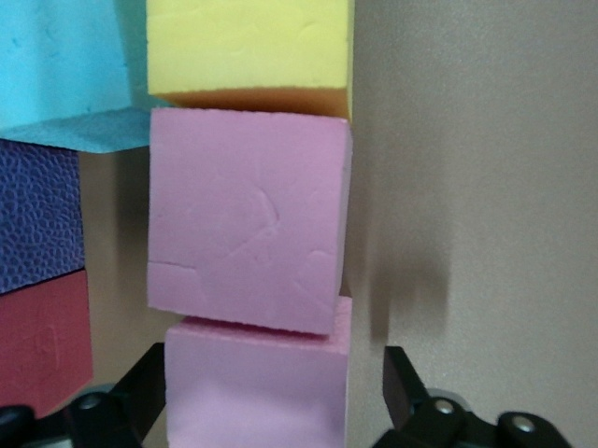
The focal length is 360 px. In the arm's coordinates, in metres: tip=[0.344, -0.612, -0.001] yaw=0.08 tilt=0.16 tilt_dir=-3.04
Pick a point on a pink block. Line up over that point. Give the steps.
Pink block: pixel (258, 386)
Spot straight below the gripper: (279, 364)
Gap right in the image ≈ 0.004 m
Gap up in the image ≈ 0.018 m (as if seen from straight overhead; perspective puts the point's pixel below the landing spot)
Image right, in the arm's axes = (cos(yaw), sin(yaw)) = (cos(0.08), sin(0.08)) = (0.997, 0.080)
Image up, in the arm's axes = (-sin(yaw), cos(yaw)) = (-0.080, 0.997)
Move = gap right × image right + gap up × image up = 0.004 × (0.997, 0.080) + 0.018 × (-0.080, 0.997) = (0.003, 0.018) m
Goal = tip + move = (0.344, -0.612) + (0.003, 0.018) = (0.347, -0.594) m
Length of the move = √(0.003² + 0.018²) = 0.018 m
Lined up before the move (within 0.02 m)? 0.018 < 0.02, so yes
